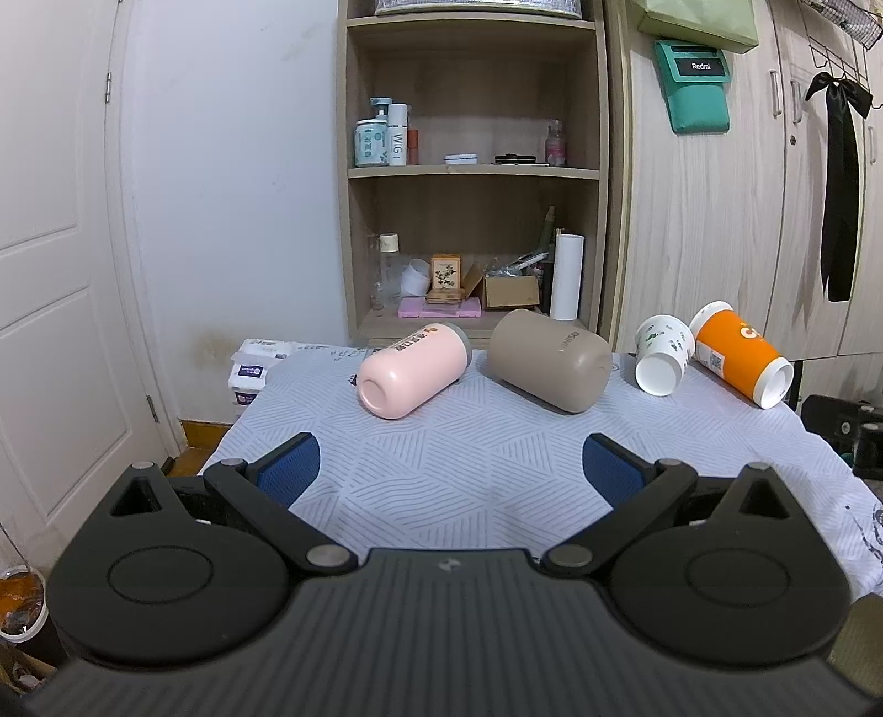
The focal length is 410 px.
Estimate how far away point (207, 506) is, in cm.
8.1
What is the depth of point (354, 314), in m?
0.788
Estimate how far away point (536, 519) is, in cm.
24.6
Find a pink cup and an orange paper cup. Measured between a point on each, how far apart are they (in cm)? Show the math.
Pink cup: at (397, 379), depth ≈ 33.8 cm
Orange paper cup: at (731, 349), depth ≈ 38.2 cm
Gap across the image ≈ 36.1 cm
Depth gap = 38.2 - 33.8 = 4.4 cm
Distance = √(gap across the image² + depth gap²) = √(36.1² + 4.4²) = 36.4 cm
